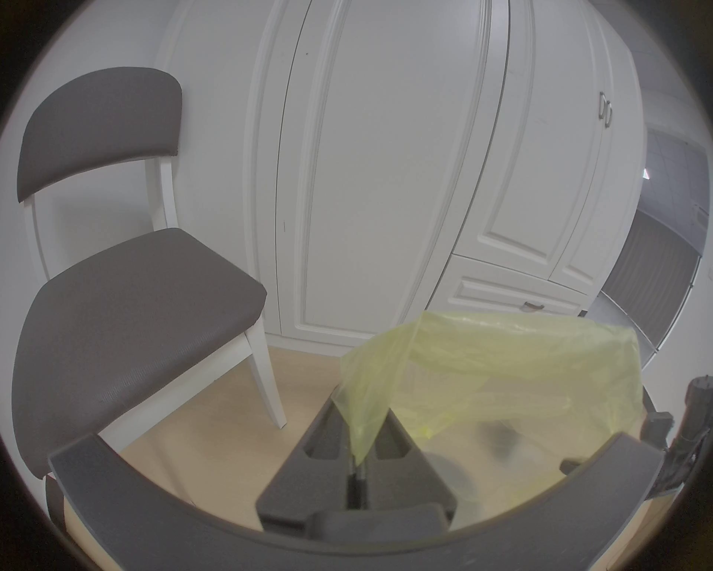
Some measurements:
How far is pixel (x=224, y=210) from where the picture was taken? 35.9 cm
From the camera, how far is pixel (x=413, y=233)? 39.3 cm
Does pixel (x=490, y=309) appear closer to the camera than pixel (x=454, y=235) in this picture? No
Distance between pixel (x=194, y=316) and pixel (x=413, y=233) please 39.5 cm
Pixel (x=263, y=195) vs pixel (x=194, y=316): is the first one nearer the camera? No
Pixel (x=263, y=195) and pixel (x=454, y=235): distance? 41.6 cm
